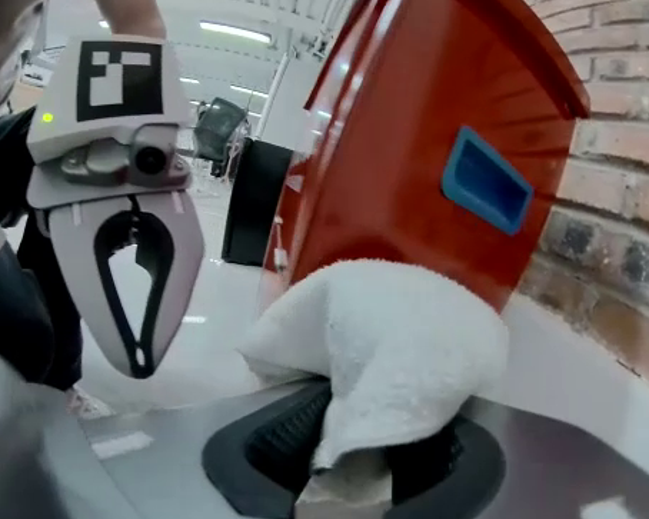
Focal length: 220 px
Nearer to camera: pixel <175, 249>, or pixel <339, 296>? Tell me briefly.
pixel <339, 296>

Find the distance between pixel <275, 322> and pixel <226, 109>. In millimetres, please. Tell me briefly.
Best guess: 2721 millimeters.

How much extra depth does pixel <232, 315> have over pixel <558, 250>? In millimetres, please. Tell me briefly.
Depth difference is 416 millimeters.

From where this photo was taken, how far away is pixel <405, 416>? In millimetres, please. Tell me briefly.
Pixel <405, 416> sits about 58 millimeters away.

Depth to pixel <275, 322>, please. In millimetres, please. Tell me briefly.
It's roughly 104 millimeters from the lens.

